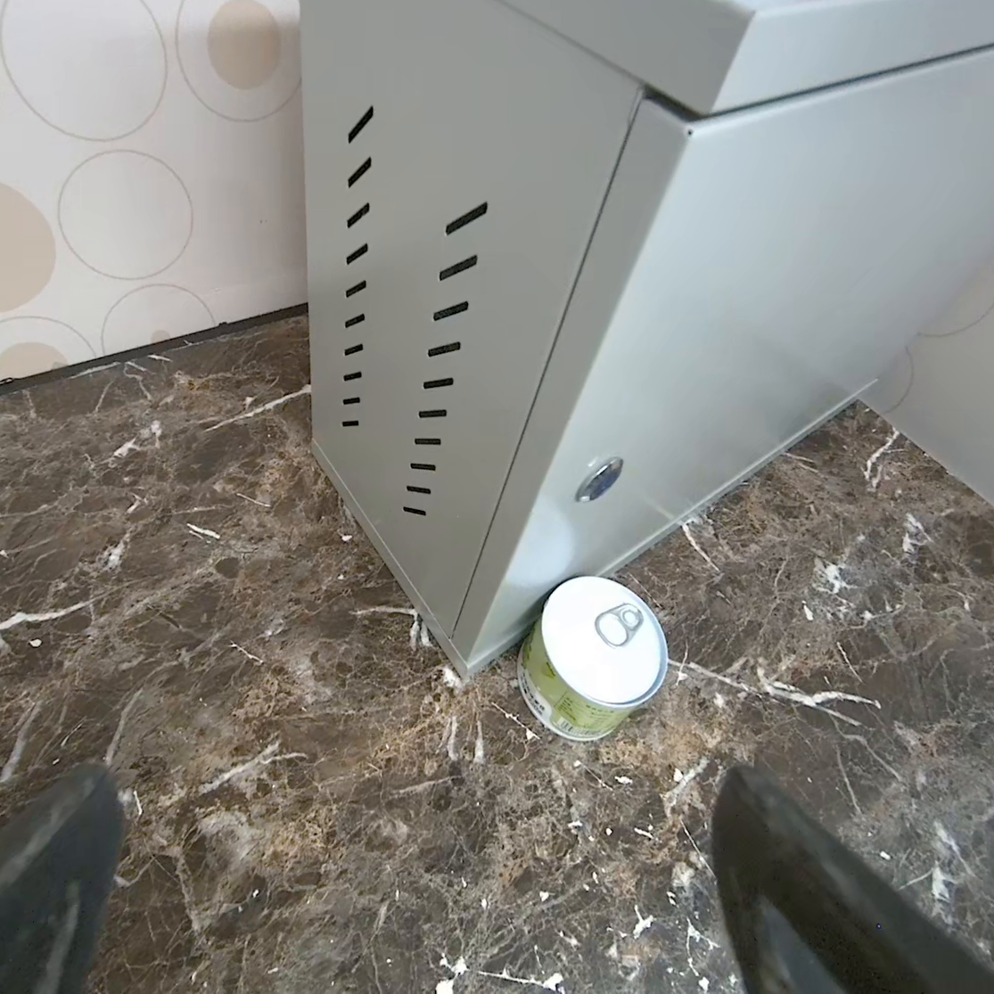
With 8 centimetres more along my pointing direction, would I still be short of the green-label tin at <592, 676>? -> yes
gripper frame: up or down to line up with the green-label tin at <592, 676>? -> down
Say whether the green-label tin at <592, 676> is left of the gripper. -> no
